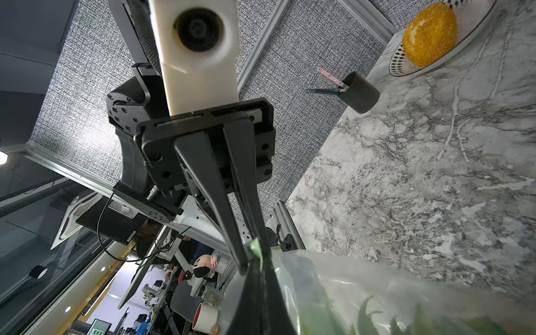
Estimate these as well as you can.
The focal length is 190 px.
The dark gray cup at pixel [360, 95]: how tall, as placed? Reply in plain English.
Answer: In this pose, the height of the dark gray cup at pixel [360, 95] is 96 mm.
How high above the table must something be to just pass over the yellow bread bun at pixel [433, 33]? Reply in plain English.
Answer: Measured up from the table, the highest point of the yellow bread bun at pixel [433, 33] is at 83 mm.
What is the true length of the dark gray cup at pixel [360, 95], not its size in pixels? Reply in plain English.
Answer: Judging from the image, the dark gray cup at pixel [360, 95] is about 130 mm long.
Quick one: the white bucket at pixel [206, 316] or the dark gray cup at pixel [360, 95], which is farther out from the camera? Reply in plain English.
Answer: Between the dark gray cup at pixel [360, 95] and the white bucket at pixel [206, 316], the greater distance from the camera belongs to the white bucket.
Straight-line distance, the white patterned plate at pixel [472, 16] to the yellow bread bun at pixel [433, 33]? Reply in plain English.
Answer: The 3D distance between the white patterned plate at pixel [472, 16] and the yellow bread bun at pixel [433, 33] comes to 87 mm.
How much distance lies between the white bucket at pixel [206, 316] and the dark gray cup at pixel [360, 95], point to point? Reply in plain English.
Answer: Going straight from the white bucket at pixel [206, 316] to the dark gray cup at pixel [360, 95] covers 973 mm.
